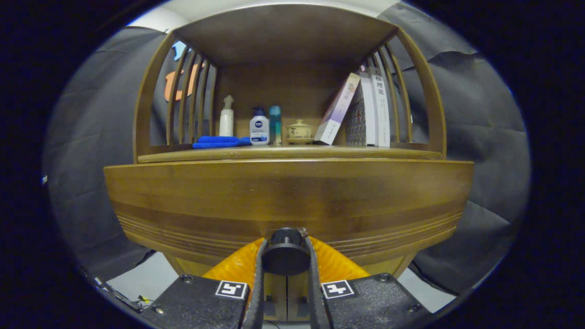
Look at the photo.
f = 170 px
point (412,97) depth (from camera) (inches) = 27
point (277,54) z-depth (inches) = 17
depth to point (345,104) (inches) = 14
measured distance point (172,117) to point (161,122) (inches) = 30
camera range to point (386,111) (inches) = 14
